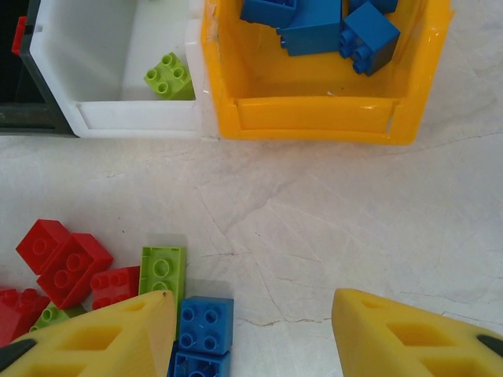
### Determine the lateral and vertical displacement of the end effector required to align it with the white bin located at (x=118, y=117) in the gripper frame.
To line the gripper up with the white bin located at (x=118, y=117) in its own frame, it should move 0.095 m to the left and 0.022 m up.

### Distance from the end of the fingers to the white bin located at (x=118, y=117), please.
0.180 m away.

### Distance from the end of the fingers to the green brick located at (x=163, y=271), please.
0.149 m away.

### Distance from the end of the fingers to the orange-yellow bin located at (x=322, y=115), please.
0.127 m away.

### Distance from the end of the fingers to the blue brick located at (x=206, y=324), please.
0.123 m away.

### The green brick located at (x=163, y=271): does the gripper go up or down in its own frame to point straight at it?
To aim directly at the green brick located at (x=163, y=271), the end effector must shift, in its own frame, down.

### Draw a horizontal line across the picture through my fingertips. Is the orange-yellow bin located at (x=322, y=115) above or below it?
In the picture, the orange-yellow bin located at (x=322, y=115) is above the fingertips.

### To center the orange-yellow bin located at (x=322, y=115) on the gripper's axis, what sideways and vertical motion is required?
Move the gripper 0.042 m to the right and 0.032 m up.

